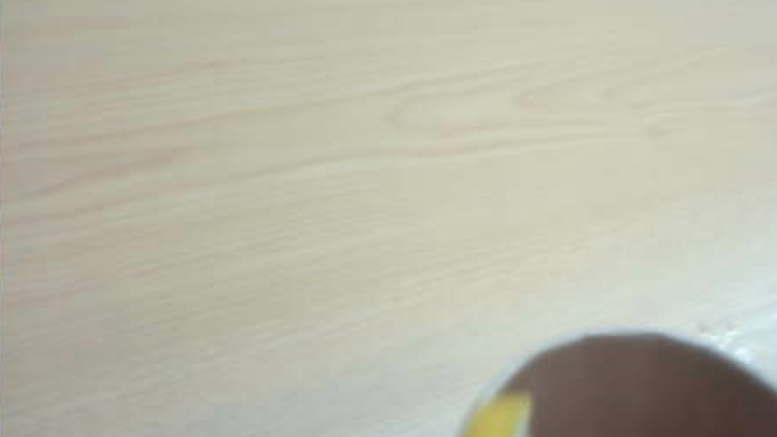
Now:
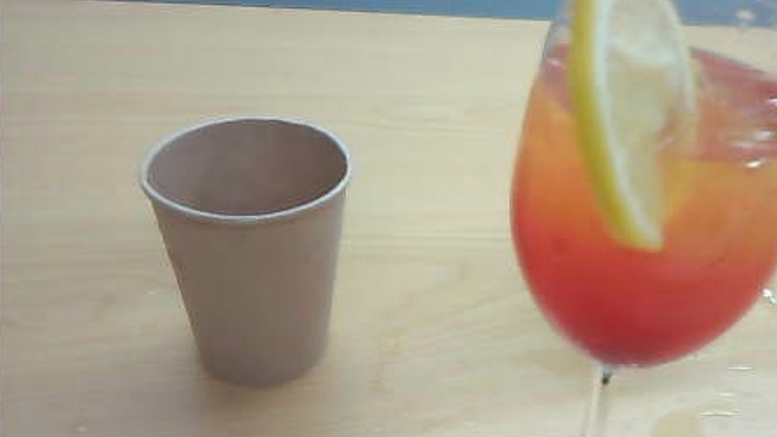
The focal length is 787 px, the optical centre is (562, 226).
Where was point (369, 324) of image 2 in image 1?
out of view
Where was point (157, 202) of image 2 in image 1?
out of view
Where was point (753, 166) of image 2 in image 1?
out of view
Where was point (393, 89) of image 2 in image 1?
[389, 75]
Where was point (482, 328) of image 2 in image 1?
out of view
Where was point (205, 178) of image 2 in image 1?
out of view
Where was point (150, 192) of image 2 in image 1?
out of view
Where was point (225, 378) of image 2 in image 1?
out of view
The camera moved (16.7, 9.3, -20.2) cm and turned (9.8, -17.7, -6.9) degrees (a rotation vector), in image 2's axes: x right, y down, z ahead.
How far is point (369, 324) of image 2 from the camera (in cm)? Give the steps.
Same point in image 1: out of view, so can't triangulate
Depth by eye ≈ 37.3 cm
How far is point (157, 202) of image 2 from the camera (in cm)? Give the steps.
Same point in image 1: out of view, so can't triangulate
Depth by eye ≈ 27.6 cm
